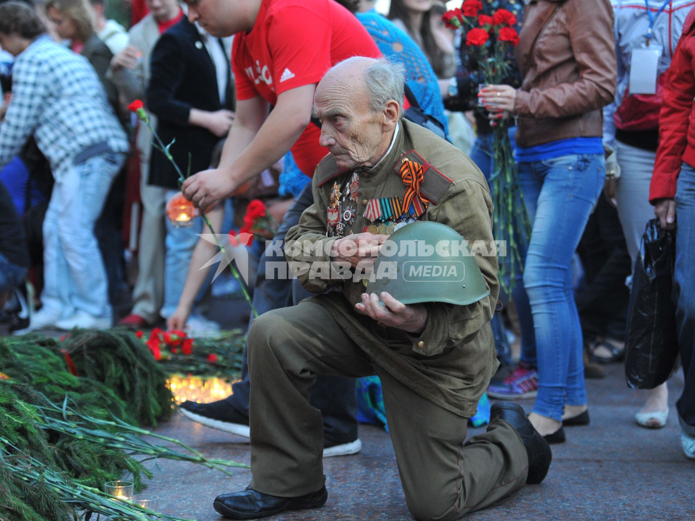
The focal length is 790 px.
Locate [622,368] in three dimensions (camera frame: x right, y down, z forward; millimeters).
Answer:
(1755, 687, 5050)

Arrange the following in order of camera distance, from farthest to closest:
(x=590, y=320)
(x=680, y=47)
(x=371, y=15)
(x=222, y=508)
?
1. (x=590, y=320)
2. (x=371, y=15)
3. (x=680, y=47)
4. (x=222, y=508)

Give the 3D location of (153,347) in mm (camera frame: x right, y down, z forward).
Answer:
(-1099, 492, 4491)

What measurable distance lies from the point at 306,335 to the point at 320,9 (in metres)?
1.32

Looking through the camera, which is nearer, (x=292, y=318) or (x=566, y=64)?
(x=292, y=318)

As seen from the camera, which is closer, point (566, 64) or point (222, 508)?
point (222, 508)

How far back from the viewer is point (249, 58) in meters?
3.34

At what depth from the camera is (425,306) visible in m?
2.32

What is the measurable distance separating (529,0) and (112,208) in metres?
3.98

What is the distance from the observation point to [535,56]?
3.67 m

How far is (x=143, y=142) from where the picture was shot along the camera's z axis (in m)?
6.45

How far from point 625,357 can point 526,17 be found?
5.40 ft

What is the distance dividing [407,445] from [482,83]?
2.14 meters

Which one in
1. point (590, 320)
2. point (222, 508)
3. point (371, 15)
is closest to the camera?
point (222, 508)

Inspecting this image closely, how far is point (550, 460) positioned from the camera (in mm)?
2924

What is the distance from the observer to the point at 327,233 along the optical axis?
272 cm

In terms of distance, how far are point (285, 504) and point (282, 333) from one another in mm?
575

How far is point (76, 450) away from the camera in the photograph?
266 cm

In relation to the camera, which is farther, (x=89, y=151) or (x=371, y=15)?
(x=89, y=151)

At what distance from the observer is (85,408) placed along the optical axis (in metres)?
3.03

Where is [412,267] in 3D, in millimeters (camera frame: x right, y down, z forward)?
(185, 19, 2251)

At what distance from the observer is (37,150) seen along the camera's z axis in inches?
242

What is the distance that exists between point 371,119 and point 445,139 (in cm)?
59
